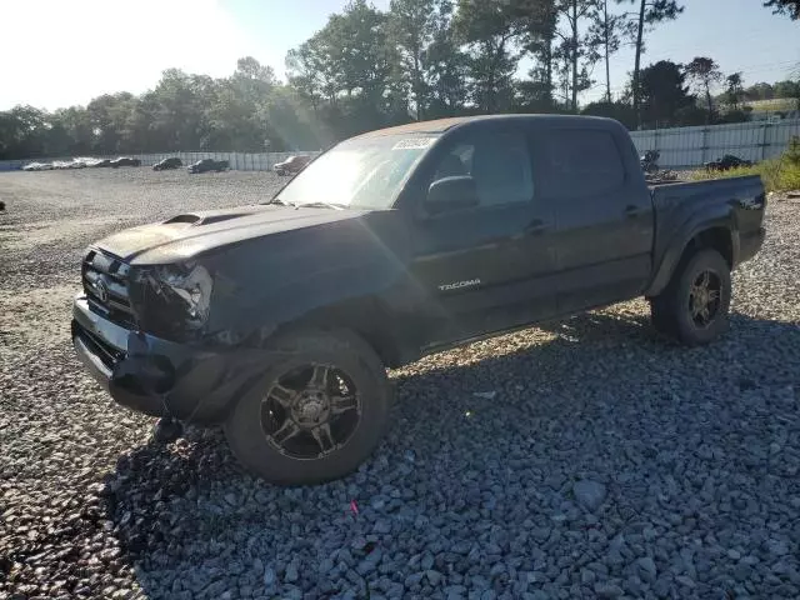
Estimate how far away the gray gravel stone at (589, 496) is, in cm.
330.9
